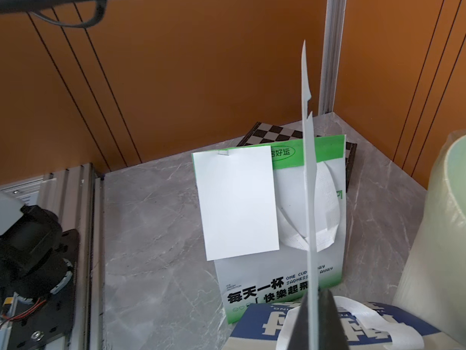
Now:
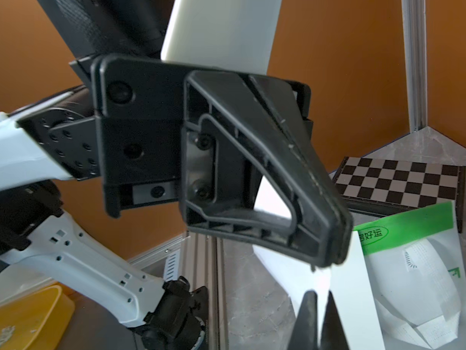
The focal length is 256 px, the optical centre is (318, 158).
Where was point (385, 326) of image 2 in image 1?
[281, 233]
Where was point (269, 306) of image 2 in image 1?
[160, 246]
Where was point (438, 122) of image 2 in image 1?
[341, 110]
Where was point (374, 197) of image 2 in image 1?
hidden
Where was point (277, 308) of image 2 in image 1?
[169, 249]
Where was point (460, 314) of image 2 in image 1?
[338, 227]
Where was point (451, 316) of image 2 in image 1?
[332, 227]
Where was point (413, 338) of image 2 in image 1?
[301, 244]
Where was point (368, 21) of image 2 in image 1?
[296, 0]
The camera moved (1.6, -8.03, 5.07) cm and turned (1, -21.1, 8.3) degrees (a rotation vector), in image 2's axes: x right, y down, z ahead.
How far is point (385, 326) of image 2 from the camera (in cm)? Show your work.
Match in image 1: (281, 233)
Lens distortion: small, but non-square pixels can throw off triangulation
Estimated depth ~ 29.6 cm
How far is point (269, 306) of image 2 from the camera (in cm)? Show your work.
Match in image 1: (160, 246)
Lens distortion: small, but non-square pixels can throw off triangulation
Estimated depth ~ 52.3 cm
